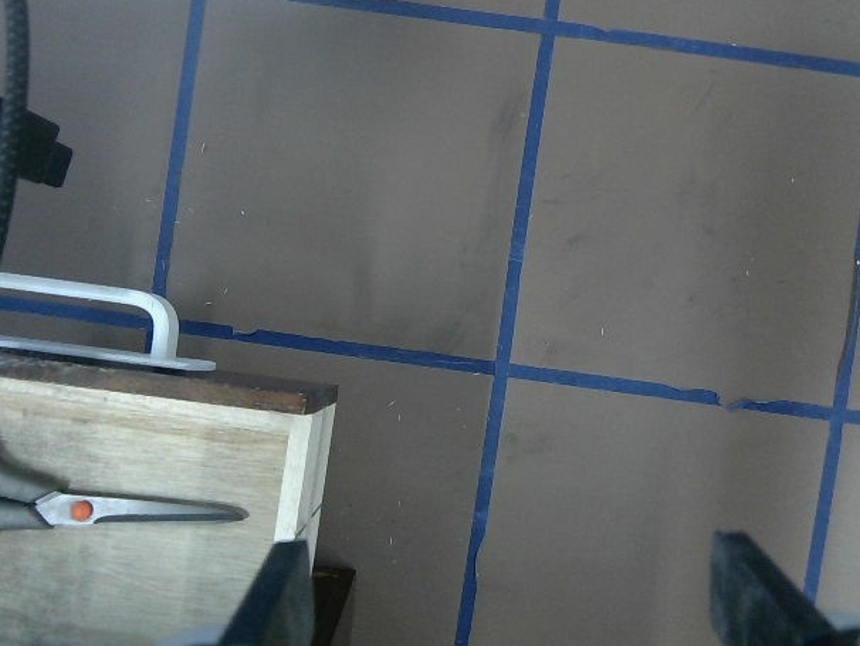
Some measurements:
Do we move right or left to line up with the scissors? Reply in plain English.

To center on the scissors, the arm must translate left.

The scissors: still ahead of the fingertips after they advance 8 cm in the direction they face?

yep

